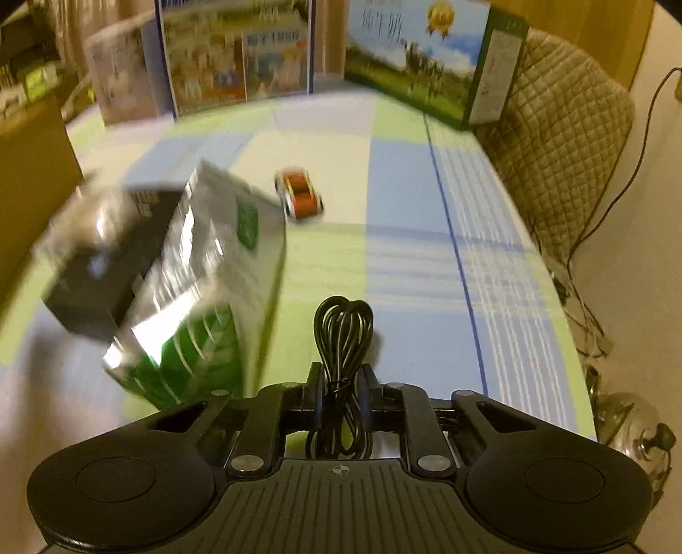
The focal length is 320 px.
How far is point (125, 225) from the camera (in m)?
0.174
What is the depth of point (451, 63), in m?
0.328
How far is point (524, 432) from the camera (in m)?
0.063
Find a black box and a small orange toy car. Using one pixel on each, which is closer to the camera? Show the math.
Black box: at (91, 297), depth: about 15.3 cm
Small orange toy car: at (301, 203), depth: about 25.1 cm
Compare the depths: 15.3 < 25.1
Closer to the camera: black box
